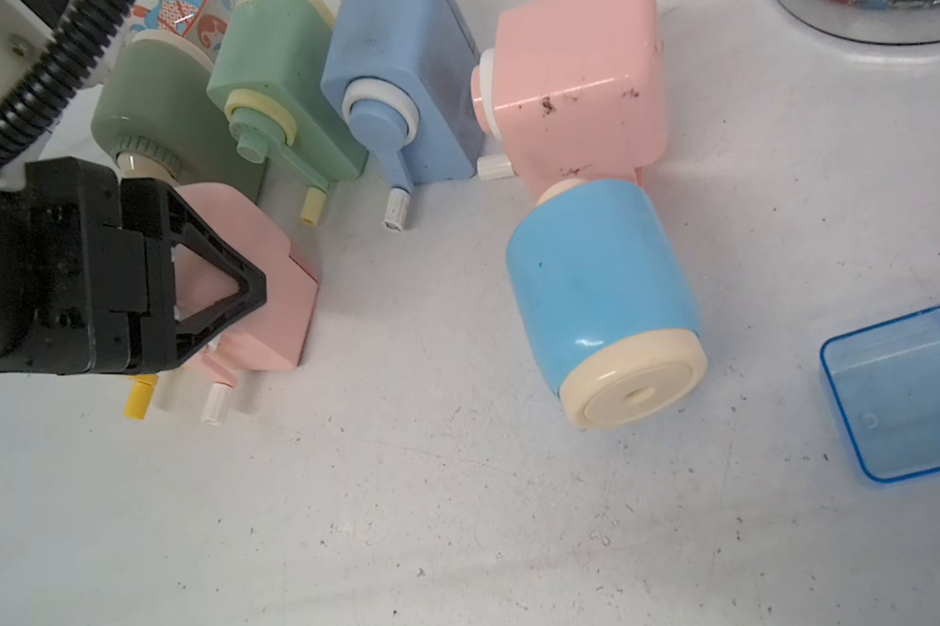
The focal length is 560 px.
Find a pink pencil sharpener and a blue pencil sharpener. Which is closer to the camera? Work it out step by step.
Pink pencil sharpener: pixel (566, 86), depth ≈ 21.0 cm
Blue pencil sharpener: pixel (400, 58), depth ≈ 24.8 cm
Comparison: 21.0 < 24.8
Answer: pink pencil sharpener
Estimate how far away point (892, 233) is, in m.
0.23
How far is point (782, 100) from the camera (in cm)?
26.4
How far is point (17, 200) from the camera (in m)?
0.19
